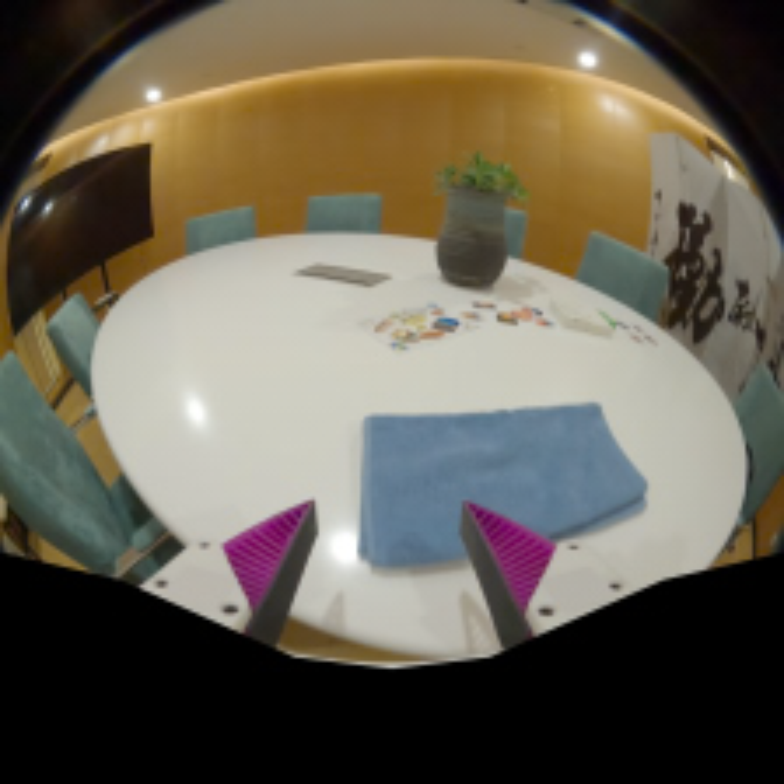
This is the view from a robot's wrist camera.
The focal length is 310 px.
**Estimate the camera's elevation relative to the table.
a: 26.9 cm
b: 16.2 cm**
a

